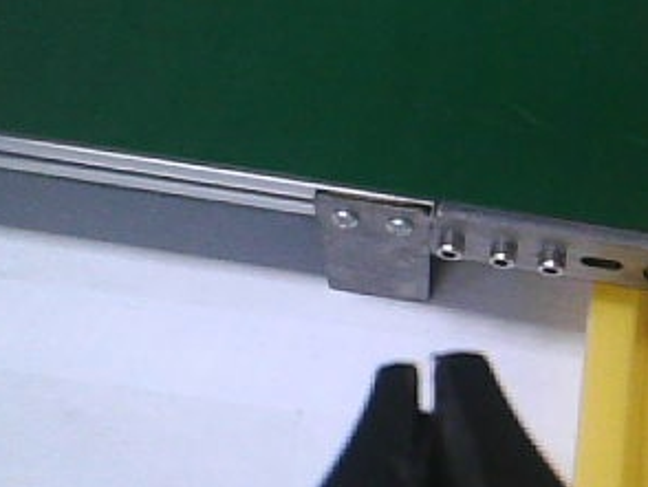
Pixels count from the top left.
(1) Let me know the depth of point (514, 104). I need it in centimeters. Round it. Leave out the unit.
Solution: 31
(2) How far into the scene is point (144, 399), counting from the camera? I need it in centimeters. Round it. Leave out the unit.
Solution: 36
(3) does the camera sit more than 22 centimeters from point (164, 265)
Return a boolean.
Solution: True
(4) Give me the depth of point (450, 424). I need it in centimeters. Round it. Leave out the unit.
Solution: 10
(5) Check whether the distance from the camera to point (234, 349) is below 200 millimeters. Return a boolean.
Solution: False
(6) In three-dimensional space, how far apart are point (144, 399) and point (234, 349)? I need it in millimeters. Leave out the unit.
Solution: 32
